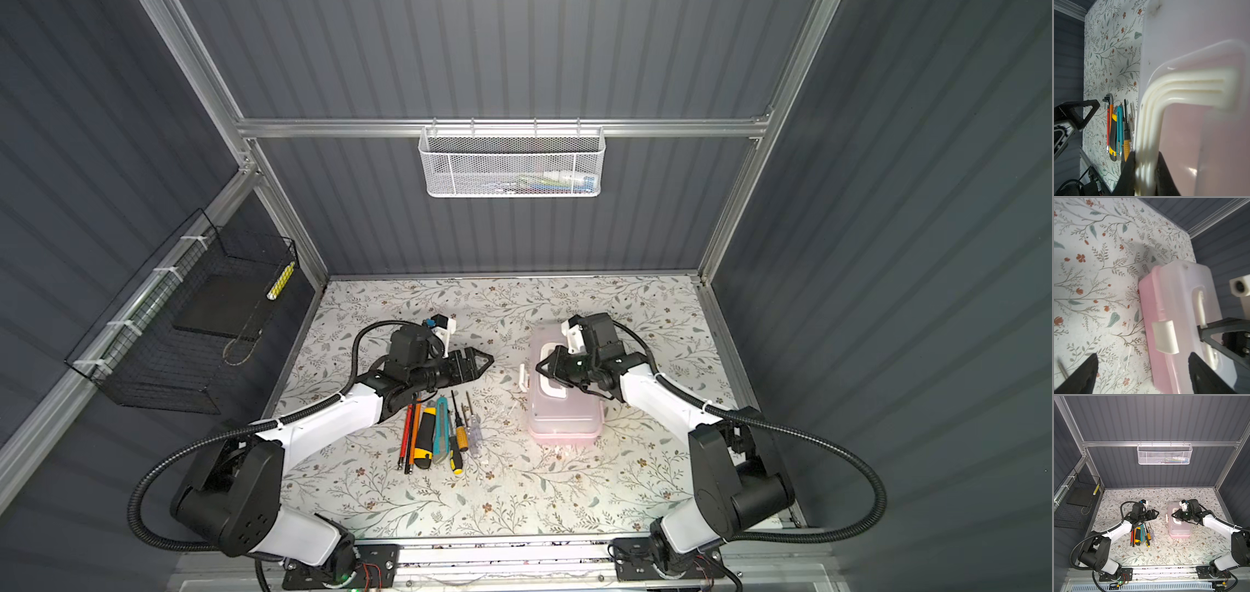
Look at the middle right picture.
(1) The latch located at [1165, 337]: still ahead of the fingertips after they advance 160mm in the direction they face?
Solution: No.
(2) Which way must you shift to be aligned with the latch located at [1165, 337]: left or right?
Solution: Right.
